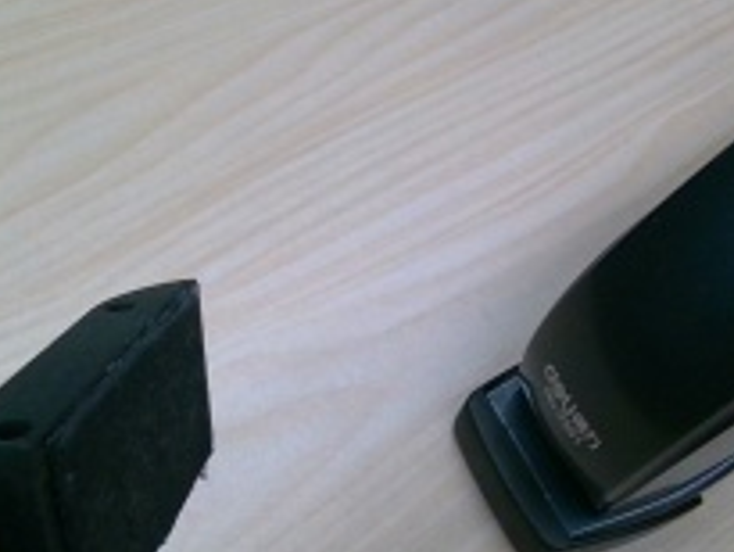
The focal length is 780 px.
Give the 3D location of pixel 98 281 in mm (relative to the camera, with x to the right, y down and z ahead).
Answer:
(-75, 2, 229)

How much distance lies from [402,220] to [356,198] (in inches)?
0.65

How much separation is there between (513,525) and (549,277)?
0.264ft

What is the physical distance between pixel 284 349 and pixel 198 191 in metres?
0.062

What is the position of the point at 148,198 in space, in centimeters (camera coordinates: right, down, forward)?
(-6.5, -2.3, 24.5)

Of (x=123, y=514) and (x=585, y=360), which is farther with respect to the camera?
(x=585, y=360)

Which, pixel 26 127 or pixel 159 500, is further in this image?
pixel 26 127

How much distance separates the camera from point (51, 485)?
2.87 inches

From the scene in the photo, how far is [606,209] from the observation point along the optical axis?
0.817 feet

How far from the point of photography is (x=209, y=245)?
236mm

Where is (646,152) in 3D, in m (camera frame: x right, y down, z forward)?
(0.097, -0.043, 0.264)

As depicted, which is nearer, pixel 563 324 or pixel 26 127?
pixel 563 324

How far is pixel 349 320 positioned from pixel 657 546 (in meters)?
0.103

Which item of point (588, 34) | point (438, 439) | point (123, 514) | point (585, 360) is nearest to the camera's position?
point (123, 514)

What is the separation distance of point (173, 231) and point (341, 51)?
9.4cm

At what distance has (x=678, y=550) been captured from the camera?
0.617 ft

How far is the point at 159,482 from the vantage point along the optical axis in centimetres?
9.1

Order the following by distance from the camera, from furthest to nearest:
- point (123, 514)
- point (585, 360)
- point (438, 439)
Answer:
1. point (438, 439)
2. point (585, 360)
3. point (123, 514)

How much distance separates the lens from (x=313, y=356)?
21.7 centimetres

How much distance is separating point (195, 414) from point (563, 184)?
0.183m

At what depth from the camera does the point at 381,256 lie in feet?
0.775

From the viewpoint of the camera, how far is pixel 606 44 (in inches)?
11.56

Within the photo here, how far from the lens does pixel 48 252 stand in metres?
0.234
